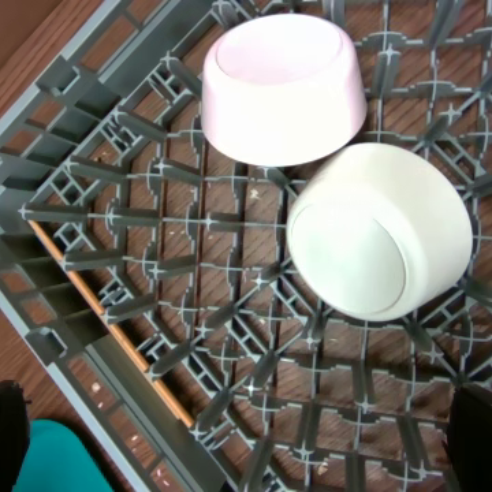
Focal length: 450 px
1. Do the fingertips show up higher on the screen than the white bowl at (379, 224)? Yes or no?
No.
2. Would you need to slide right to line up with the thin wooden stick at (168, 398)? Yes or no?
no
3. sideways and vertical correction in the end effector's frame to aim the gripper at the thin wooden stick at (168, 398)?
You'd move 60 mm to the left and 211 mm down.
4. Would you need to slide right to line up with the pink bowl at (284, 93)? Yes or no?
yes
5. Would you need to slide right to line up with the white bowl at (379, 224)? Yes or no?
yes
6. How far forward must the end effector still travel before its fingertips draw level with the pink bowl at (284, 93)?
The pink bowl at (284, 93) is 206 mm ahead.
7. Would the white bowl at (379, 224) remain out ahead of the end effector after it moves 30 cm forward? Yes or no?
no
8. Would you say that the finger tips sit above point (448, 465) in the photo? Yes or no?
Yes.
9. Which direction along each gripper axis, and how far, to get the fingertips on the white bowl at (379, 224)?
In the tool frame, the offset from the fingertips to the white bowl at (379, 224) is 79 mm to the right, 22 mm down and 159 mm forward.
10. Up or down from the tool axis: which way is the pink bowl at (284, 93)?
In the gripper's frame, the vertical direction toward the pink bowl at (284, 93) is up.
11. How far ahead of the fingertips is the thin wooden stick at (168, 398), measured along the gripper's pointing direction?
222 mm.
